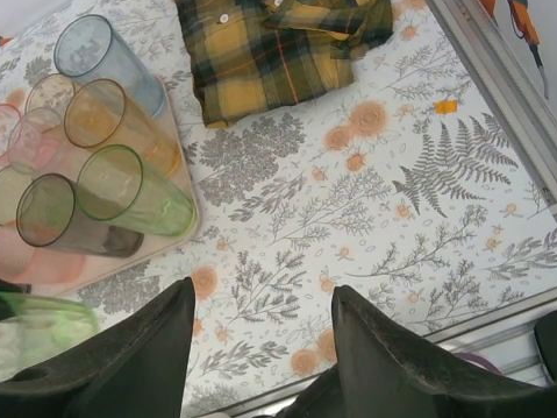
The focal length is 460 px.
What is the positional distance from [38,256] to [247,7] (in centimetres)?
41.4

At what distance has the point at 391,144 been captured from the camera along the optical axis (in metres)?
0.537

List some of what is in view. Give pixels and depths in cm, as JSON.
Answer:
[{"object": "bluish tumbler", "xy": [102, 55], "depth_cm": 53.4}]

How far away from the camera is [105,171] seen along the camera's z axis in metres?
0.494

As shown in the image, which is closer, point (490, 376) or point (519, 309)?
point (490, 376)

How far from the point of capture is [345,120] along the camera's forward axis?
0.563m

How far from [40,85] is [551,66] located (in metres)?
0.618

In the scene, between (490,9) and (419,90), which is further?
(490,9)

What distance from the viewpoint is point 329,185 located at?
545 millimetres

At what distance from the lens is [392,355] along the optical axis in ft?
0.282

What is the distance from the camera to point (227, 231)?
57.0 centimetres

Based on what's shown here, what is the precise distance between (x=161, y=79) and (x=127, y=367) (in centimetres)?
63.7

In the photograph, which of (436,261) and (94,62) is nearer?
(436,261)

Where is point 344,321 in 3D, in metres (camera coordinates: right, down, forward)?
(0.018, 0.030, 0.122)

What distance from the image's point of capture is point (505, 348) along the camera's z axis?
442 millimetres

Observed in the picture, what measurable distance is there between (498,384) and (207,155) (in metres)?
0.566

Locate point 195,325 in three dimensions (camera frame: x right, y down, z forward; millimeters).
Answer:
(-101, 141, 548)

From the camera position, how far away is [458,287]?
471 millimetres
